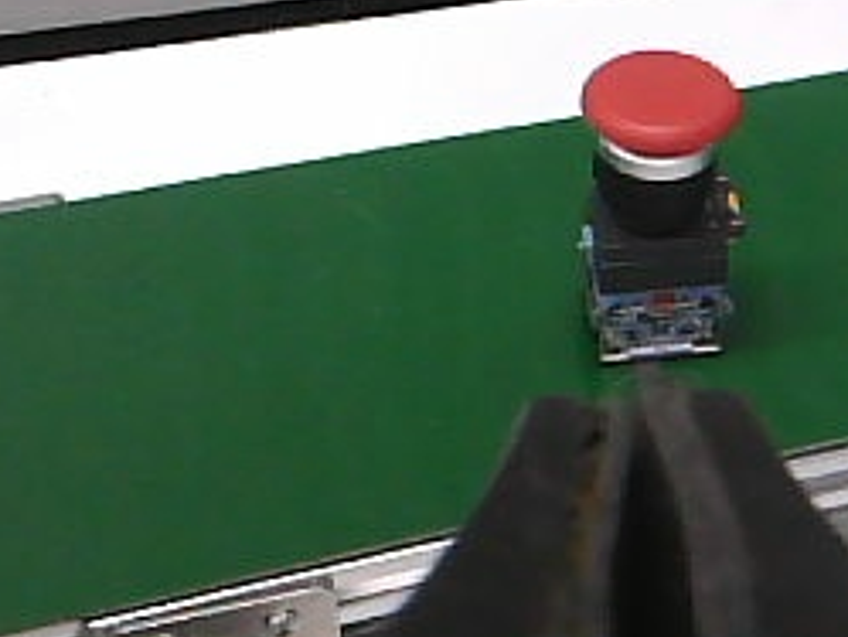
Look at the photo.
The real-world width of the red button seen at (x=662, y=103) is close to 3.6 centimetres.
